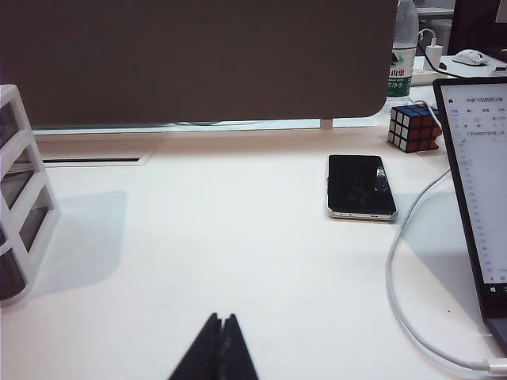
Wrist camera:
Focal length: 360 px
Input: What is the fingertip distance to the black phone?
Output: 357 millimetres
